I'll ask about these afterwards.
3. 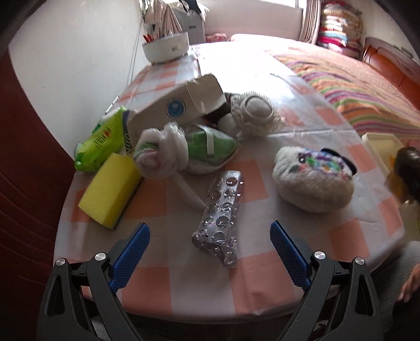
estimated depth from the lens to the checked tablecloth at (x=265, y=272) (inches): 5
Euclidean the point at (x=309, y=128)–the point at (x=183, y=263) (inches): 11
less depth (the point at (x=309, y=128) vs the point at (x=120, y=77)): point at (x=309, y=128)
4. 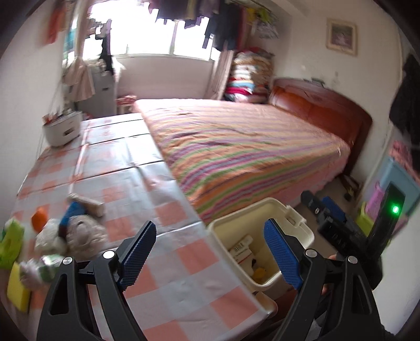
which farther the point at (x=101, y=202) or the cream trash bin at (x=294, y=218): cream trash bin at (x=294, y=218)
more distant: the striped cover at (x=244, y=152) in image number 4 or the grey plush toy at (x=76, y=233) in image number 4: striped cover
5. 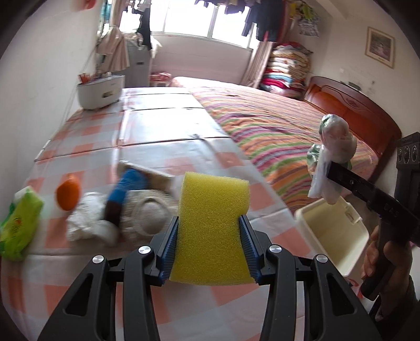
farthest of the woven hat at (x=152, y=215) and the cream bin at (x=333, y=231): cream bin
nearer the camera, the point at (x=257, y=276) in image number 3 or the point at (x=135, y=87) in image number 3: point at (x=257, y=276) in image number 3
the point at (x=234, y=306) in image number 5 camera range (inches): 6
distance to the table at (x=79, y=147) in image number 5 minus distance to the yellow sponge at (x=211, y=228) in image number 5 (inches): 7
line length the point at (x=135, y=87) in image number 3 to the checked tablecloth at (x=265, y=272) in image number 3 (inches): 22
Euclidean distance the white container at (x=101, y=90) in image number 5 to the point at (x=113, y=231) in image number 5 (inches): 22
